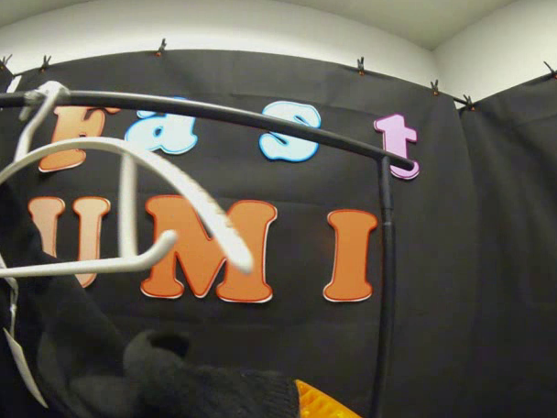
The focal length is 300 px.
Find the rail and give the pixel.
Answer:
[203, 106]

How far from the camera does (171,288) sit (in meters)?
0.772

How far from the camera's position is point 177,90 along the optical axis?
0.921 meters

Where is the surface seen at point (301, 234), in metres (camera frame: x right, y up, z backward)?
(0.071, -0.085, -0.876)

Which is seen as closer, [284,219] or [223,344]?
[223,344]

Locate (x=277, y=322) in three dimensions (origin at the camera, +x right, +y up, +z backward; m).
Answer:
(-0.004, -0.360, -0.769)

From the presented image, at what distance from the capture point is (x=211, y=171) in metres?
0.890

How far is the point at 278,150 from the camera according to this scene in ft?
3.028

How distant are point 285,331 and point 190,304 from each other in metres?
0.286

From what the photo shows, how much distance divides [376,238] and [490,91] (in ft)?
4.951

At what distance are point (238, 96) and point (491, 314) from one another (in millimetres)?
1275

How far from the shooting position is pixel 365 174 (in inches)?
37.62

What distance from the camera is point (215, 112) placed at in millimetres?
283

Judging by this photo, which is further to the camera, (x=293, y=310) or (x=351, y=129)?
(x=351, y=129)

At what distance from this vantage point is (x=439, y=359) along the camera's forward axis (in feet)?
2.557

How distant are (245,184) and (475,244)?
89.7 cm

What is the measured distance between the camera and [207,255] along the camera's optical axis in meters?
0.823

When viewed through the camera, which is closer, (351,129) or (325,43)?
(351,129)

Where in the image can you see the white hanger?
(103, 208)
